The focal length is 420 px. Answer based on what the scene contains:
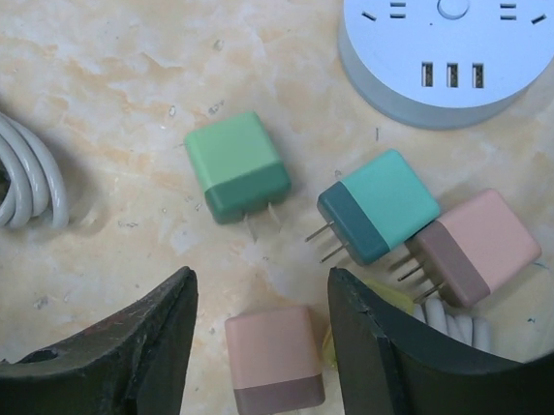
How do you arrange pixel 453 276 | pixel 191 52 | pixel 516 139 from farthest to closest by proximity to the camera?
pixel 191 52 > pixel 516 139 > pixel 453 276

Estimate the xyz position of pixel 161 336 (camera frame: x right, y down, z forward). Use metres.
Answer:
(-0.027, 0.030, 0.098)

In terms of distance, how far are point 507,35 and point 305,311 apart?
0.541ft

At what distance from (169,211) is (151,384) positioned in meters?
0.149

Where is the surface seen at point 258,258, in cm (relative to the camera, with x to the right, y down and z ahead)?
(-1.0, 2.7, 22.2)

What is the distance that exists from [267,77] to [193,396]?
0.177 metres

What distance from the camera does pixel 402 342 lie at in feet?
0.260

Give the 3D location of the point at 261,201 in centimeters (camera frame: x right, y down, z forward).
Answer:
(-0.7, -0.3, 20.7)

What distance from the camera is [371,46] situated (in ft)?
0.681

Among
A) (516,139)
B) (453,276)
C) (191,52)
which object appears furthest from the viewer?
(191,52)

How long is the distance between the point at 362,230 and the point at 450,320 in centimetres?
5.5

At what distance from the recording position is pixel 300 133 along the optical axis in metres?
0.232

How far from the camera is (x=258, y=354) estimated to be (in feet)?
0.619

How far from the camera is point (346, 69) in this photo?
23.1 centimetres

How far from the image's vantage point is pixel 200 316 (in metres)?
0.219

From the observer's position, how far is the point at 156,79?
24.4cm

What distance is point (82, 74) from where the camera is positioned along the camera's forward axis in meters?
0.248

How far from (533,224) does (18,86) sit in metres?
0.301

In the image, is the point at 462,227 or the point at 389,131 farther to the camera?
the point at 389,131

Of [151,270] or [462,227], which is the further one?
[151,270]

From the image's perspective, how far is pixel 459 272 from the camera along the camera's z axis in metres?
0.189

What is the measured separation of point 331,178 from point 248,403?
0.392 ft

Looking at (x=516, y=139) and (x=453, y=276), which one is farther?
(x=516, y=139)
